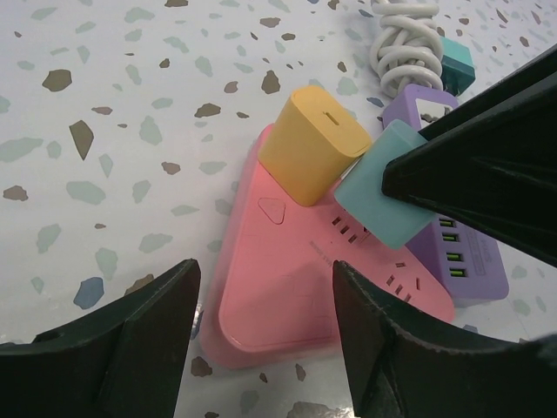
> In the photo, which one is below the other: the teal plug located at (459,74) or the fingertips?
the fingertips
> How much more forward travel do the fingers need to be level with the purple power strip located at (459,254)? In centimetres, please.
3.5 cm
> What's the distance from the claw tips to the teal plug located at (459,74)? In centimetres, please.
26.5 cm
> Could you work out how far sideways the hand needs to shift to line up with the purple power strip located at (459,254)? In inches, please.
4.5 in right
